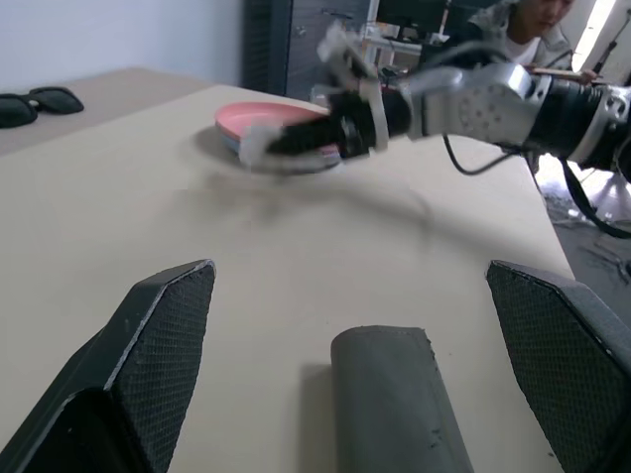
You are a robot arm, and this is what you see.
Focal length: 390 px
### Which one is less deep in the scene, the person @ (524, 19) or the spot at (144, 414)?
The spot at (144, 414)

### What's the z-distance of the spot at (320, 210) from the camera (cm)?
40.1 centimeters

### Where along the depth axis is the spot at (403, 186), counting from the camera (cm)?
47.9 centimeters

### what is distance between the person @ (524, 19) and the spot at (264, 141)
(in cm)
107.8 centimeters

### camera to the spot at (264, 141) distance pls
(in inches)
15.1 inches

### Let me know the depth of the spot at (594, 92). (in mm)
327 millimeters

